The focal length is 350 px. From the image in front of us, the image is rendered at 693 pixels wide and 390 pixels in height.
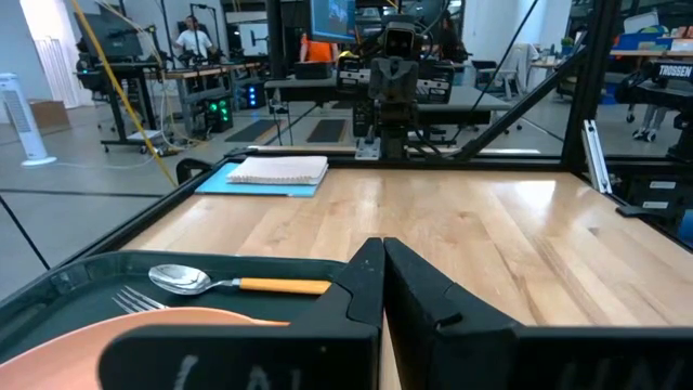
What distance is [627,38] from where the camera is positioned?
4341 mm

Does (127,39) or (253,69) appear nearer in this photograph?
(127,39)

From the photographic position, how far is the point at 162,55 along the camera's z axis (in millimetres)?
4382

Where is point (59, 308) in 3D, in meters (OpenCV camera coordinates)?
(-0.302, 0.114, 0.360)

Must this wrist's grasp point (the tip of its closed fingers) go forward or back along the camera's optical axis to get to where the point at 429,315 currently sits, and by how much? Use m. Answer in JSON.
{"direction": "back", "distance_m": 0.047}

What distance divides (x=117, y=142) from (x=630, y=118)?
21.830 ft

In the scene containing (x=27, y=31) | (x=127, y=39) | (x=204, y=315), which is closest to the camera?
(x=204, y=315)

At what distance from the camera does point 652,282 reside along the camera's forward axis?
0.380m

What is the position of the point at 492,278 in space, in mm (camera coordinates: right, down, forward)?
(160, 91, 393)

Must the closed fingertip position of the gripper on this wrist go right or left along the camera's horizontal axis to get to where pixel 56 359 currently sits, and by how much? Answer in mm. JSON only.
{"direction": "left", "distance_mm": 233}

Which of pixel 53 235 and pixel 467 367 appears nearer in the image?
pixel 467 367

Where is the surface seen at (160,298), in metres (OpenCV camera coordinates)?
(-0.202, 0.107, 0.372)

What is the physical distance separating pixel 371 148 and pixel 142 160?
380.9cm

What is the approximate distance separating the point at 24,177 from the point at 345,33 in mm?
3814

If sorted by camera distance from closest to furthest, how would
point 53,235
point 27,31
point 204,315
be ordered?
point 204,315, point 53,235, point 27,31

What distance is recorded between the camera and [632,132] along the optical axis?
4.258 meters

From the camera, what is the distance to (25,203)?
2.872 meters

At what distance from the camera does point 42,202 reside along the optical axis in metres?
2.864

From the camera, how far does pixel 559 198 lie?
23.35 inches

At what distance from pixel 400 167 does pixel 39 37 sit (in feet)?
20.281

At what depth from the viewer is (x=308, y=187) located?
0.647m

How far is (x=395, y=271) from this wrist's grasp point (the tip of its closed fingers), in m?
0.025

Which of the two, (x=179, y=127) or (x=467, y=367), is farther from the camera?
(x=179, y=127)

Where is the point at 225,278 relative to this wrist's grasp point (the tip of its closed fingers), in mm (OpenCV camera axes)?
(-150, 72, 286)

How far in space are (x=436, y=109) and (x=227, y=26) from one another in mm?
5383

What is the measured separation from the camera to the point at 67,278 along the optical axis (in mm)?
384

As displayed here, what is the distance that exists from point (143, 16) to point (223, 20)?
1097 mm
